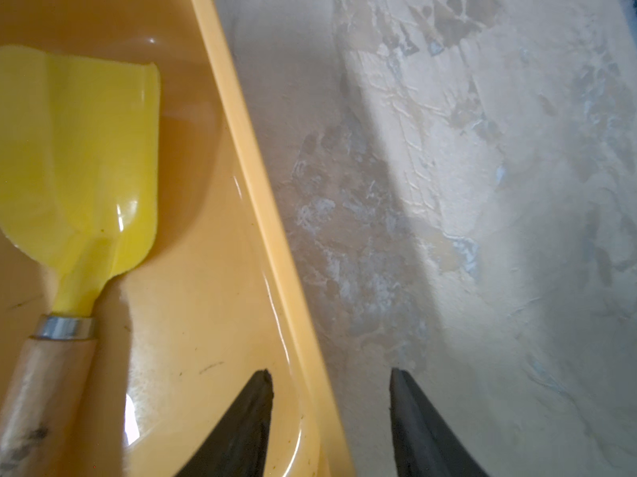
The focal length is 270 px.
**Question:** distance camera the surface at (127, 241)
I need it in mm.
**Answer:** Approximately 118mm.

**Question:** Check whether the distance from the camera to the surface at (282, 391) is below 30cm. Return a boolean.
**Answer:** true

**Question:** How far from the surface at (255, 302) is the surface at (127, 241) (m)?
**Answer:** approx 0.060m

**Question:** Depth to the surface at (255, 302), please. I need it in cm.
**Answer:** The surface at (255, 302) sits about 13.1cm away.

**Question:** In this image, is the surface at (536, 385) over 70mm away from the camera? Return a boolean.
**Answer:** true

